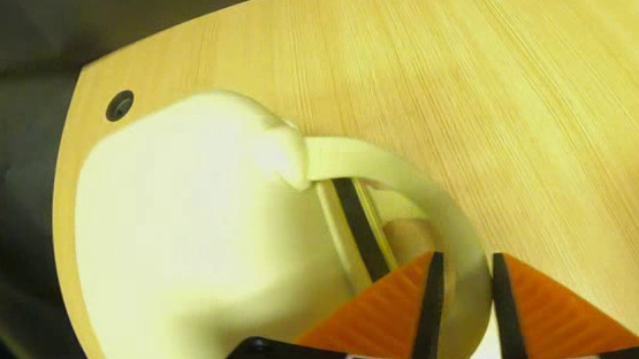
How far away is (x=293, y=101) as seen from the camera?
439 mm

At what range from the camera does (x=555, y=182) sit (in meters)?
0.30

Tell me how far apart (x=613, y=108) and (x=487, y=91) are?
0.15 metres

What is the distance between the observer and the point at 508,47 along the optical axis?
1.234 ft

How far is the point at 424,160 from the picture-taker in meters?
0.36

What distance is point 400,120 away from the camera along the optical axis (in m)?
0.38

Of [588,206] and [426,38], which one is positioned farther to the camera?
[426,38]

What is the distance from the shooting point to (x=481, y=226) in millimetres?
316

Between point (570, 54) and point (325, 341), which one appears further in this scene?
point (570, 54)

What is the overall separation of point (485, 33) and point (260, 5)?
0.35 meters

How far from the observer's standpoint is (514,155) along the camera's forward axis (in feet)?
1.08

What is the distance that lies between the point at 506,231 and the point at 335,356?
10.87 inches

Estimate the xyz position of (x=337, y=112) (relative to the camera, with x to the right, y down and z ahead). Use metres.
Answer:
(0.020, -0.086, 0.413)

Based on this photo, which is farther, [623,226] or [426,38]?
[426,38]

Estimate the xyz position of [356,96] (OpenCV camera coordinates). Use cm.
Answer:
(4.1, -10.8, 41.4)

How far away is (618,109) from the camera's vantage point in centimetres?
30.1

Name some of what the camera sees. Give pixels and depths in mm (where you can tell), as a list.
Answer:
- cream-coloured suitcase (191, 233)
- wooden desk (560, 130): 320 mm

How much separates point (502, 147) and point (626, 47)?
255mm
